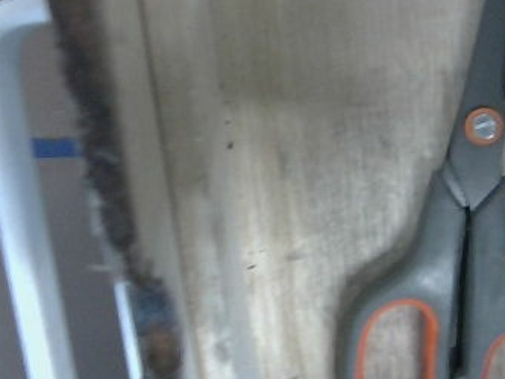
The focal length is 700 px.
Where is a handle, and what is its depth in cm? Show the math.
Pixel: (422, 282)
Opposite edges: (340, 329), (451, 336)
Apparent size = sqrt((451 - 340)^2 + (336 - 329)^2) = 111 px
Physical size ≈ 3.3 cm
Depth = focal length * physical size / apparent size = 700 * 3.3 / 111 = 20.8 cm
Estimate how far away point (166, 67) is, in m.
0.17
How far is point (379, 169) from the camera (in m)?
0.21
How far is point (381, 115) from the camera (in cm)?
20.7
